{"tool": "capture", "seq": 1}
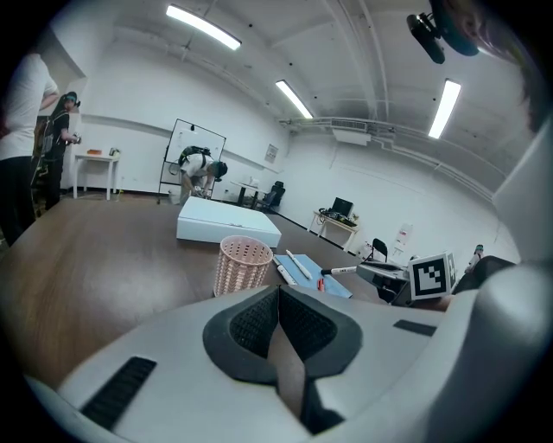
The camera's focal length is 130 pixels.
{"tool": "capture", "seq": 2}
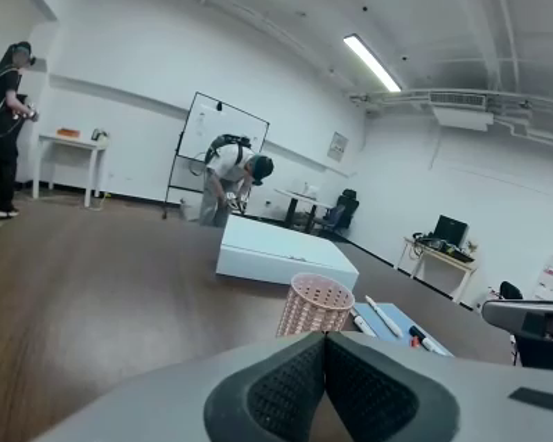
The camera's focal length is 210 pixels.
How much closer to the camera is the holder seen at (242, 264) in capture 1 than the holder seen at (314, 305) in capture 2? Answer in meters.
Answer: 0.05 meters
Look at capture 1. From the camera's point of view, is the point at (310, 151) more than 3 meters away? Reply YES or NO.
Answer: YES
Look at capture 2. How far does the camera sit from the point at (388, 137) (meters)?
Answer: 3.93 meters
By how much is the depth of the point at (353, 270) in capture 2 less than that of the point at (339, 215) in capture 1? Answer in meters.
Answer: 2.08 meters
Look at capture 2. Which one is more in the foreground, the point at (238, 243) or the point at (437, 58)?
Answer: the point at (238, 243)
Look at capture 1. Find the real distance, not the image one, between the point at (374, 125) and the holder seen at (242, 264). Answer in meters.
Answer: 3.90 meters
